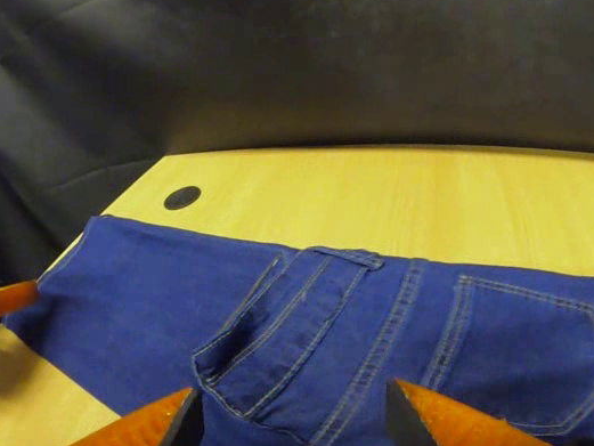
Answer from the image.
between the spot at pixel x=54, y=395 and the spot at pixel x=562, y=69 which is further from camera the spot at pixel x=562, y=69
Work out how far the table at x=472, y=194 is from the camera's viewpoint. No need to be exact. around 0.37 m
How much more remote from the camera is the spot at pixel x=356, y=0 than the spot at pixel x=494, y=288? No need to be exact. around 0.11 m
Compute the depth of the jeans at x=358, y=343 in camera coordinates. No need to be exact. around 0.21 m
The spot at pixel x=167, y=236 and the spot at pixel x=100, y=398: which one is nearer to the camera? the spot at pixel x=100, y=398
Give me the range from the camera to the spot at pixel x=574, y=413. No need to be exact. around 0.13 m
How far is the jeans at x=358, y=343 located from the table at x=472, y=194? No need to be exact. around 0.25 m
